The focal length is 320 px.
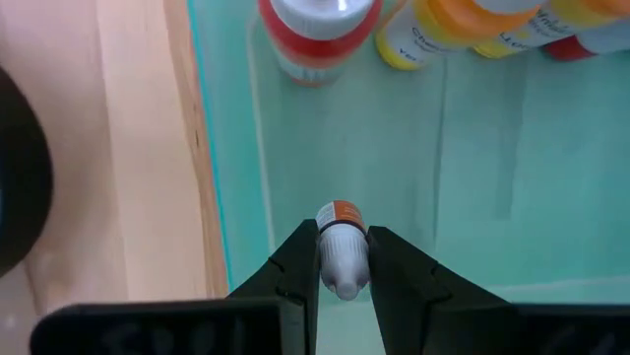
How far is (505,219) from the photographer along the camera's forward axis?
0.182m

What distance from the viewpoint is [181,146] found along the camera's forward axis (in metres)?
0.166

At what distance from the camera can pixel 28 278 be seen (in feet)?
0.574

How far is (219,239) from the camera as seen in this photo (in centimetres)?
17.6

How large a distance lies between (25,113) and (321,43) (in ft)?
0.527

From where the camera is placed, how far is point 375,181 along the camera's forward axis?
17.4 centimetres

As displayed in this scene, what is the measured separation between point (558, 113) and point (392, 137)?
93 mm

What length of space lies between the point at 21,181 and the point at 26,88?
0.049 meters

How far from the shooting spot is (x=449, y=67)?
0.542 ft

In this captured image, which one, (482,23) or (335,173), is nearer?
(482,23)

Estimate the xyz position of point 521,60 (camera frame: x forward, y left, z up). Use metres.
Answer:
(0.166, -0.107, 0.063)

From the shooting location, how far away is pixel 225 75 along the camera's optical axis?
161 mm

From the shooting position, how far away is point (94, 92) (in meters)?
0.159

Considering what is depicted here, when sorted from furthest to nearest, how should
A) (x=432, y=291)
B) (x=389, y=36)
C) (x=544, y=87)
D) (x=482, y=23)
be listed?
(x=544, y=87) → (x=389, y=36) → (x=482, y=23) → (x=432, y=291)

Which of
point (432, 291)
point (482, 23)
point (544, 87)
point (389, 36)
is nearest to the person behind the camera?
point (432, 291)

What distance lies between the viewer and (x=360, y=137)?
0.556 ft

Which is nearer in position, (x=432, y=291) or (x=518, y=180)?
(x=432, y=291)

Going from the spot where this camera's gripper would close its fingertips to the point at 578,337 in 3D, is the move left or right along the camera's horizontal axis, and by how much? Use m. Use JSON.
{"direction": "right", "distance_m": 0.021}

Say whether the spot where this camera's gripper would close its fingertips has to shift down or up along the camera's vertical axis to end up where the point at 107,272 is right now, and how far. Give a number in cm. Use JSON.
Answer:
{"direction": "down", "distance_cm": 3.2}

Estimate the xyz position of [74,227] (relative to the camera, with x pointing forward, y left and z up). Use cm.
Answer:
(17.1, 13.2, -2.5)

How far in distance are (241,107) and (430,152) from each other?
0.338ft

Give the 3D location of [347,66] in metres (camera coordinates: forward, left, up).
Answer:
(0.163, -0.015, 0.058)

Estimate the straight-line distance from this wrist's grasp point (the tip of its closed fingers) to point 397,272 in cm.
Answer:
3.3

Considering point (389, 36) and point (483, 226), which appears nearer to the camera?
point (389, 36)

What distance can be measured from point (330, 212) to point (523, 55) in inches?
5.46

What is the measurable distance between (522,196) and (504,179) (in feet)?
0.050

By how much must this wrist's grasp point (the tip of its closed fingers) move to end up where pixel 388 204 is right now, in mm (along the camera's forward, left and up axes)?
(67, -29, 6)
